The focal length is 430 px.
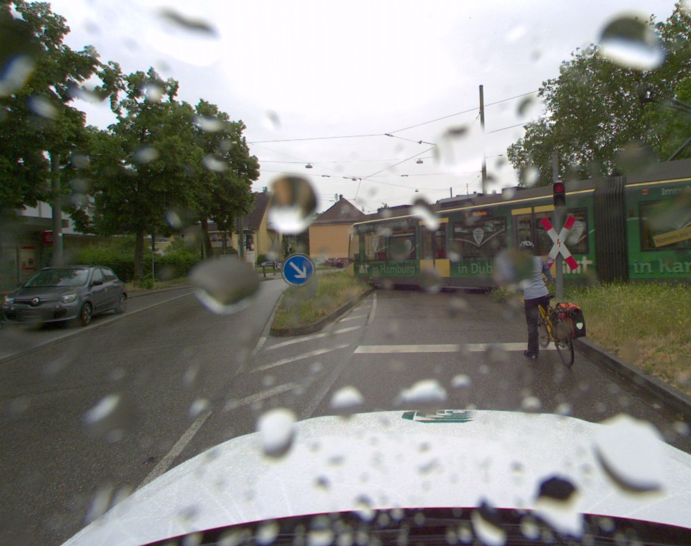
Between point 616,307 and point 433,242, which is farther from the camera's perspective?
point 433,242

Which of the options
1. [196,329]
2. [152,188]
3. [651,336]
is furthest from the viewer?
[152,188]

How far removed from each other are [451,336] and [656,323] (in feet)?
10.8

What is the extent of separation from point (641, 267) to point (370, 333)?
7.17m

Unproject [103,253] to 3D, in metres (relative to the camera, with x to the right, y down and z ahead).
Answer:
(-15.58, -1.46, 32.48)

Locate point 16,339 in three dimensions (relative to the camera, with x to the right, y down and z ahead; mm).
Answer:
(-6819, 1369, 10927)

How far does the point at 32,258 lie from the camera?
1062 inches

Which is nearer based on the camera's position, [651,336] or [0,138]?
[651,336]

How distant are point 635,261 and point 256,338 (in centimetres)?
910

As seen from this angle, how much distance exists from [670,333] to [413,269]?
11.3 meters

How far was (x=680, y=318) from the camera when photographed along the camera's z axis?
575 centimetres

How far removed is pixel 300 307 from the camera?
11.2 metres

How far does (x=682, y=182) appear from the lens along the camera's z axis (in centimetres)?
874

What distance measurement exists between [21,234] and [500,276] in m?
25.1

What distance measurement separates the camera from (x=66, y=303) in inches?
481

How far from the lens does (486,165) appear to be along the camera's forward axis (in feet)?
81.4

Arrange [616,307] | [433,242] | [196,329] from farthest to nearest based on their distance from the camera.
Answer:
[433,242] > [196,329] > [616,307]

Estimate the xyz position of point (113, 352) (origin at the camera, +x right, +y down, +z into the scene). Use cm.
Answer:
(-394, 135, 865)

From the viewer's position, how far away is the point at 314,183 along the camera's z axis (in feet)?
29.7

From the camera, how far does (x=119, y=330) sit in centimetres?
1157

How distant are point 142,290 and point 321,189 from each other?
18.1 meters

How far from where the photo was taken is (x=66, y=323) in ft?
40.3

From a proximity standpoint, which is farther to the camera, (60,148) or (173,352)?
(60,148)
